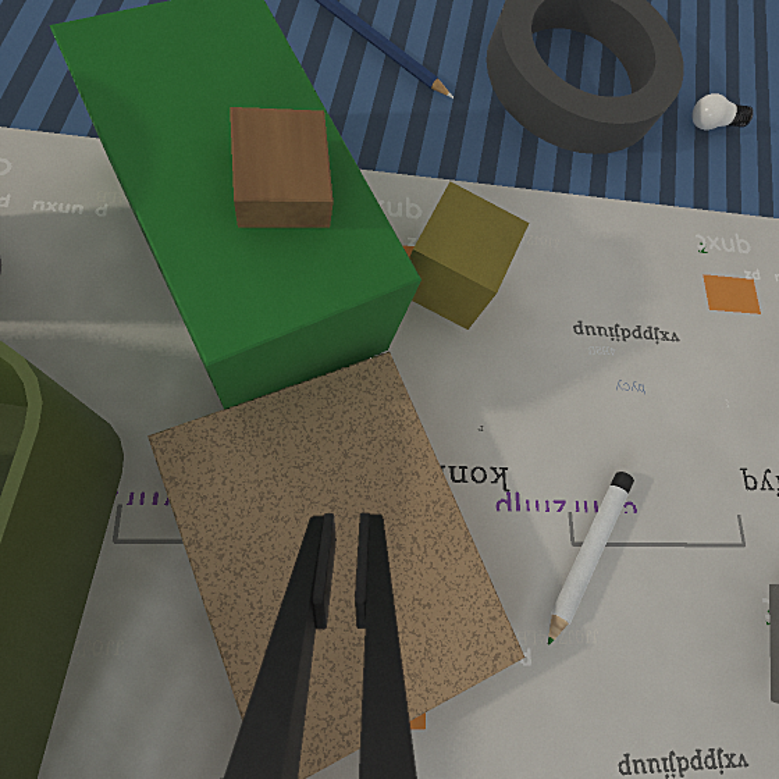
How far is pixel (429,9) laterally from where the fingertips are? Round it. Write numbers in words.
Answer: right by three centimetres
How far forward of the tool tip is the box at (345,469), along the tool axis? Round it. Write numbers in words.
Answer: nine centimetres
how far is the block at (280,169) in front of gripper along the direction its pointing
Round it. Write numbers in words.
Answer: eleven centimetres
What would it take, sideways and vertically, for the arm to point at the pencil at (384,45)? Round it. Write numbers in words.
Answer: right by one centimetre, up by ten centimetres
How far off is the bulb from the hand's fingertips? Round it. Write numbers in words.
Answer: thirty-five centimetres
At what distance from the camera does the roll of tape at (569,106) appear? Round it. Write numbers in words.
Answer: thirty centimetres
